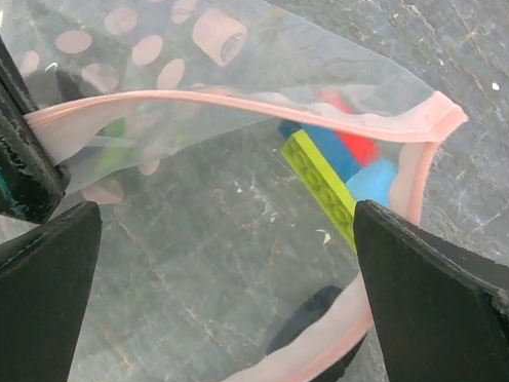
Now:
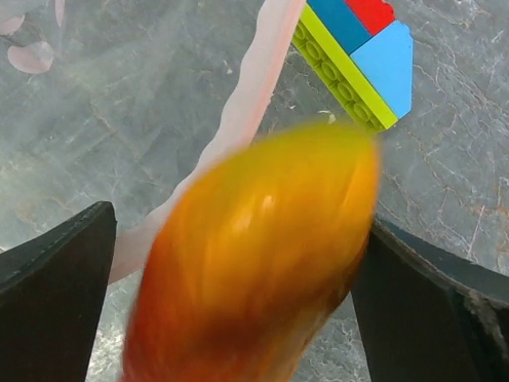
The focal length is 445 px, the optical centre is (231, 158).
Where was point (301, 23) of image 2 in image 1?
[304, 153]
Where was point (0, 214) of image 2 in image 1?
hidden
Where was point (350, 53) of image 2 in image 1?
[345, 181]
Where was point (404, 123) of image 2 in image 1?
hidden
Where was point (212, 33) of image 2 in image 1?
[225, 156]
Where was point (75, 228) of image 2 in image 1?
on the gripper
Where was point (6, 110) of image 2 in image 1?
hidden
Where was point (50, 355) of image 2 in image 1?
on the gripper
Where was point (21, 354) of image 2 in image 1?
on the gripper
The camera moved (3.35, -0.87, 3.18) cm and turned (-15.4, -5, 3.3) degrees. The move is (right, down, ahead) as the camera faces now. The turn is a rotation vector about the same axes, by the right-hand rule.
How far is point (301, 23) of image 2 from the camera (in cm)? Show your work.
Same point in image 1: (304, 153)
Lens distortion: small
With the camera's turn undone = (304, 153) rotated by (15.4, 5, -3.3) degrees = (345, 23)
Shift in x = 345 − 301 = 44 px
Pixels from centre = 345 − 231 = 114 px
Depth = (focal length × move right − pixels from centre × move ahead) / shift = (445 × 3.35 − 114 × 3.18) / 44 = (1490.75 − 362.52) / 44 = 1128.23 / 44 = 25.6 cm
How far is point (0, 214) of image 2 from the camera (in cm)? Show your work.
Same point in image 1: hidden, so can't triangulate
Depth ≈ 26.3 cm
